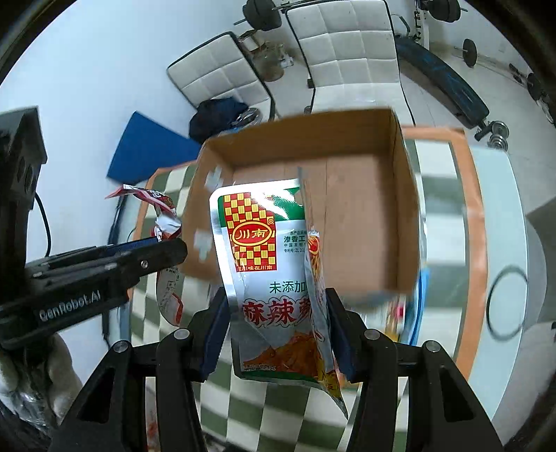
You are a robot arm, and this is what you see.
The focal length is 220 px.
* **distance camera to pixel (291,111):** 135.6 cm
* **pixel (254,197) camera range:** 9.2 cm
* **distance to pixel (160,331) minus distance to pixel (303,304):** 33.8 cm
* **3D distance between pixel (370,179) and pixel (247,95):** 83.4 cm
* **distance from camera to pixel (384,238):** 29.3 cm
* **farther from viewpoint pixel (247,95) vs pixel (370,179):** pixel (247,95)
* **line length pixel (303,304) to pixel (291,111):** 151.4 cm
